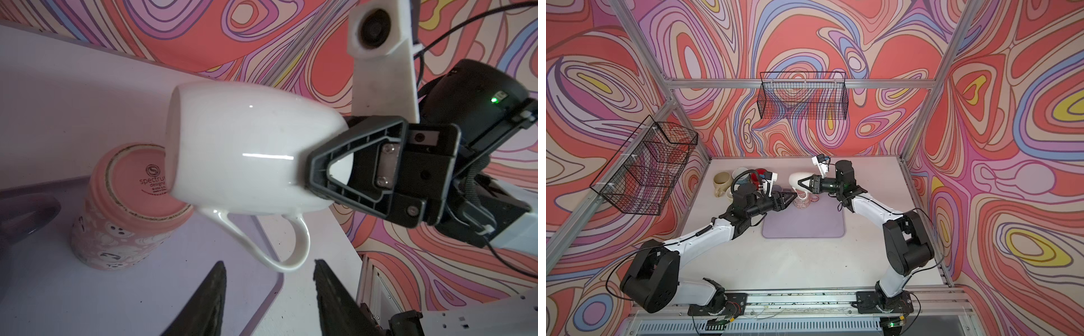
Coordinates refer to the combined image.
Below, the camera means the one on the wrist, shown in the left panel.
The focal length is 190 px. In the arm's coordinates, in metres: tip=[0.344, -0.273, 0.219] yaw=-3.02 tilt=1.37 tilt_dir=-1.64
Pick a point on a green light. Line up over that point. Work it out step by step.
Green light: pixel (494, 100)
Where the gripper would land: (137, 332)
Gap right in the picture ≈ 0.111 m
Gap up in the picture ≈ 0.108 m
Picture right, in the arm's axes = (cos(yaw), sin(yaw)) = (cos(-3.02), sin(-3.02)) = (-0.993, -0.121)
Picture up, in the arm's axes = (-sin(yaw), cos(yaw)) = (0.121, -0.993)
Move = gap right * picture right + gap up * picture up = 0.111 * (-0.993, -0.121) + 0.108 * (0.121, -0.993) = (-0.097, -0.121) m
Goal = tip + move = (0.344, -0.273) + (-0.097, -0.121) = (0.247, -0.394) m
Length of the move = sqrt((-0.097)^2 + (-0.121)^2) = 0.155 m
Lined up already (within 0.02 m)? 0.155 >= 0.02, so no
